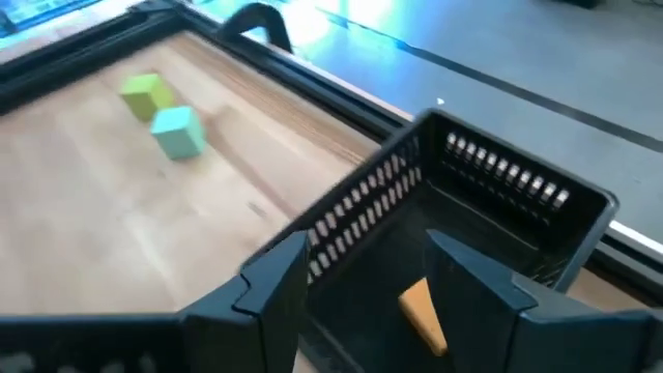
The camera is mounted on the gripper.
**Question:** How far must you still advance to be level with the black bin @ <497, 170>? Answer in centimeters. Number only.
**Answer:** 10.1

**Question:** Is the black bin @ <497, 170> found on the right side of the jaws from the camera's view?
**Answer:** Yes.

